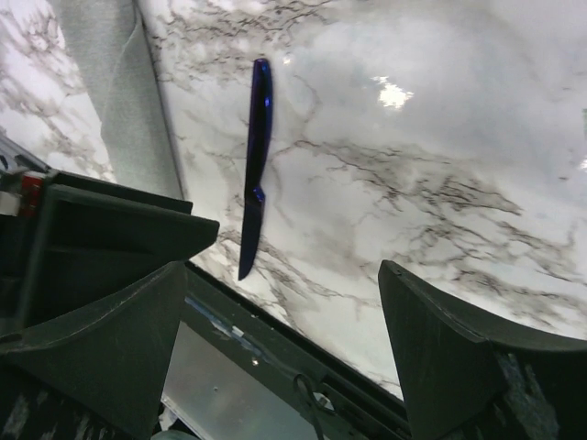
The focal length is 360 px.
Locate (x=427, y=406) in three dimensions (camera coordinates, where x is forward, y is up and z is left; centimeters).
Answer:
(9.6, -5.0, -3.5)

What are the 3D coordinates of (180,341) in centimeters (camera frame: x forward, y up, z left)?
(56.7, -18.9, 18.3)

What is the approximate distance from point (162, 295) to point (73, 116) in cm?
38.4

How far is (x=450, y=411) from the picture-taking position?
0.081 meters

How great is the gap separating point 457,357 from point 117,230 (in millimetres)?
148

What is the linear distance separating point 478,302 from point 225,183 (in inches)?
8.23

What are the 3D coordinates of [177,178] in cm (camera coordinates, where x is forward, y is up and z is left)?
(34.0, 4.1, 11.2)

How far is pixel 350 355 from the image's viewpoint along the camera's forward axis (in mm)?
321

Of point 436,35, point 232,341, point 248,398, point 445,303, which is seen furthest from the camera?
point 248,398

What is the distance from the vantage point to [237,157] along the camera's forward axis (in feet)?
0.922

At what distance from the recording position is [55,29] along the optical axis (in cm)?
34.4

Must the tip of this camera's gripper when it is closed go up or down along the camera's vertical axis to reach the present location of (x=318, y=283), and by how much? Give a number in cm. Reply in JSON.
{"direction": "down", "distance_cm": 3.1}

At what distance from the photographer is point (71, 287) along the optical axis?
15.9cm

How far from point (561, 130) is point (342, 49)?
11.0 cm

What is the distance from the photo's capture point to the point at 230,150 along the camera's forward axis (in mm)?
282

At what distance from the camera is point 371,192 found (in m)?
0.224

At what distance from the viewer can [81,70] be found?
0.314m

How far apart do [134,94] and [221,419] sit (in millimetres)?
585

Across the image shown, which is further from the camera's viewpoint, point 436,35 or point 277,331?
point 277,331

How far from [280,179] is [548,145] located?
0.536 feet

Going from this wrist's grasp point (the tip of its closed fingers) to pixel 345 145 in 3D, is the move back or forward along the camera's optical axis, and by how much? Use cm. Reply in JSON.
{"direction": "forward", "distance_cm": 6.9}

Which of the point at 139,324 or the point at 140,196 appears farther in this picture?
the point at 140,196

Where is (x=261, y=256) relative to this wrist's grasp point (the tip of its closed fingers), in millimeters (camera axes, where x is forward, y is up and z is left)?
(176, -11, 25)

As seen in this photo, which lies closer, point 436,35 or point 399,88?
point 436,35

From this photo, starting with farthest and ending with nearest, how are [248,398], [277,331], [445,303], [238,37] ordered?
[248,398]
[277,331]
[238,37]
[445,303]

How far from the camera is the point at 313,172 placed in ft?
0.799

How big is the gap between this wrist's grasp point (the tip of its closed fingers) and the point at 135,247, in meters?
0.074
